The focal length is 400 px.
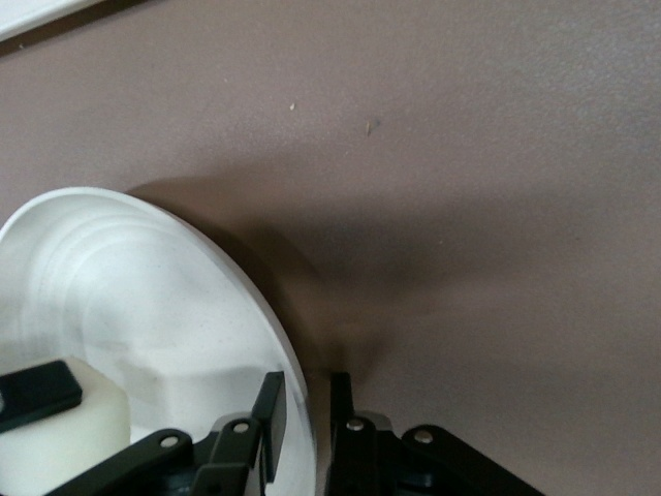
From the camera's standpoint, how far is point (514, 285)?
0.424 ft

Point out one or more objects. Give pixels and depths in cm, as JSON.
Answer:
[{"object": "plate", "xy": [156, 289], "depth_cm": 18.4}]

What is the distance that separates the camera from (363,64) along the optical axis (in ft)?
0.434

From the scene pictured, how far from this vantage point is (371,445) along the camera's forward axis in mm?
107

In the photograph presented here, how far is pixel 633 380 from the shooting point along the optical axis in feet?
0.400

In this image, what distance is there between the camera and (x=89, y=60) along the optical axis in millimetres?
177

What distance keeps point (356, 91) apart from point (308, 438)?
126 millimetres

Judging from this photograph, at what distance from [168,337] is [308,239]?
0.090 metres

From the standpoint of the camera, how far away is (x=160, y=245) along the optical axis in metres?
0.175

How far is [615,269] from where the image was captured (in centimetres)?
11.7

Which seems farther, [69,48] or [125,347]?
[125,347]

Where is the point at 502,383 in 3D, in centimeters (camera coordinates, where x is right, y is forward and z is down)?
(5.9, 13.8, 4.7)

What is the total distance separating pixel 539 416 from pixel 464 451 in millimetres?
49

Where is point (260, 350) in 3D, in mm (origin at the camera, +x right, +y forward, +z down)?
(-30, 168, 43)

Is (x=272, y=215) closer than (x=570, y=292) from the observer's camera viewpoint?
No

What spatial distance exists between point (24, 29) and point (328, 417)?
0.217 m

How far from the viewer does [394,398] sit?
15.6cm

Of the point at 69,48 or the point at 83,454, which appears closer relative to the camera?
the point at 83,454
